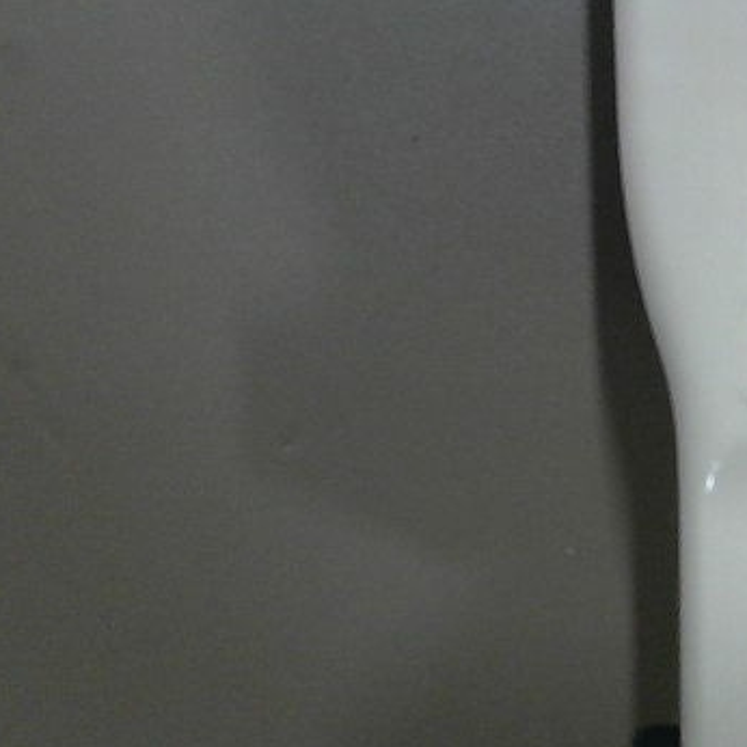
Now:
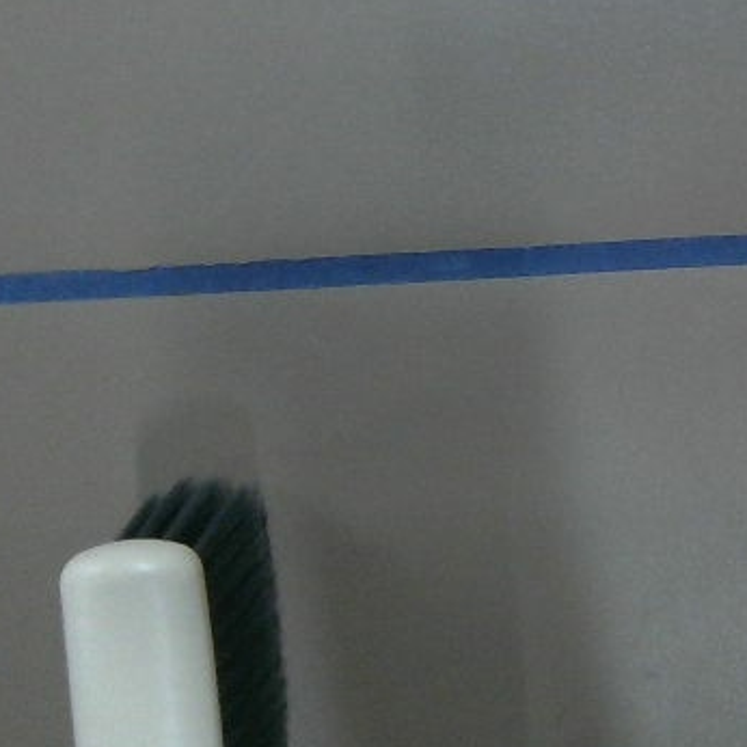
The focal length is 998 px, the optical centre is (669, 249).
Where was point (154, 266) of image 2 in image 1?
out of view
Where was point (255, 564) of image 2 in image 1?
out of view
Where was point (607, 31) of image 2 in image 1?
out of view
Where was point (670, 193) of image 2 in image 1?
out of view
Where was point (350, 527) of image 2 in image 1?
out of view
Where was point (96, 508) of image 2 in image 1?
out of view
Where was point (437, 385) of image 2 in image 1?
out of view
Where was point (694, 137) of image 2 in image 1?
out of view
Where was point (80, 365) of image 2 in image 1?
out of view
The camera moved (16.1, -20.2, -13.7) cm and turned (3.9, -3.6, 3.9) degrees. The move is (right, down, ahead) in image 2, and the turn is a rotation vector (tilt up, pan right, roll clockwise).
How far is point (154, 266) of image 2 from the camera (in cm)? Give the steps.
Match in image 1: out of view, so can't triangulate
Estimated depth ≈ 32.3 cm
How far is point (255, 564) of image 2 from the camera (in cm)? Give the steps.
Match in image 1: out of view, so can't triangulate
Estimated depth ≈ 32.5 cm
